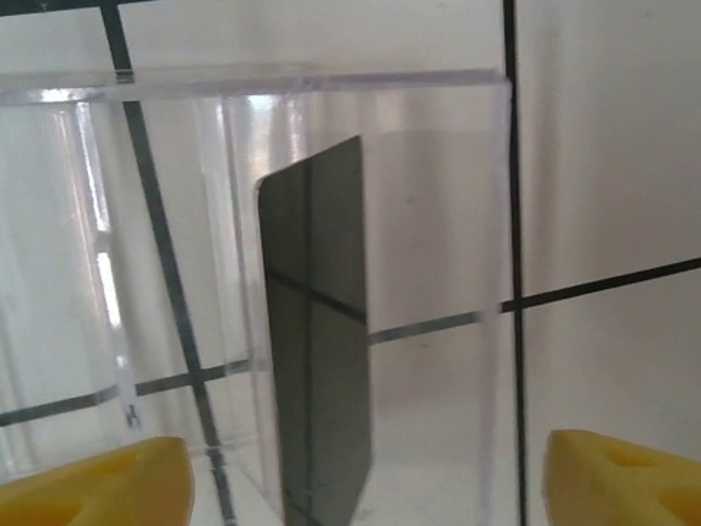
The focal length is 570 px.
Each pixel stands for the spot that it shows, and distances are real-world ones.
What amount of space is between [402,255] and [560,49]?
7.2cm

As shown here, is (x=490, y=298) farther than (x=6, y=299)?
Yes

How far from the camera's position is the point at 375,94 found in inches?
5.88

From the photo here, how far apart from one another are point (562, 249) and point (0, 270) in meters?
0.16

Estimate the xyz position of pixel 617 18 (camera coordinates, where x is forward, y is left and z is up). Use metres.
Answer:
(0.158, -0.075, 0.069)

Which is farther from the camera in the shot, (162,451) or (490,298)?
(490,298)

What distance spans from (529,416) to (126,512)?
154 millimetres

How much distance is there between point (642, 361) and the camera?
7.86 inches

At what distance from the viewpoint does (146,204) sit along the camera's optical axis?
5.68 inches

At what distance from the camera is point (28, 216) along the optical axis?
139mm

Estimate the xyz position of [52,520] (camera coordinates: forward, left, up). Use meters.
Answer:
(0.071, 0.037, -0.032)

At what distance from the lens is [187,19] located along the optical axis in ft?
0.44

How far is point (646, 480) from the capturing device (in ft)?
0.23

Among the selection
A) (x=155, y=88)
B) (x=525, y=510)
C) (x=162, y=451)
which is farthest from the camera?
(x=525, y=510)

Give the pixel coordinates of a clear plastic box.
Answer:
(22,262)

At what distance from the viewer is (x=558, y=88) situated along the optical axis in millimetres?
161

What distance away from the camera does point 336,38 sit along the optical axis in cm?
14.3

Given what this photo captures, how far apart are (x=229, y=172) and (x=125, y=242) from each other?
0.03m
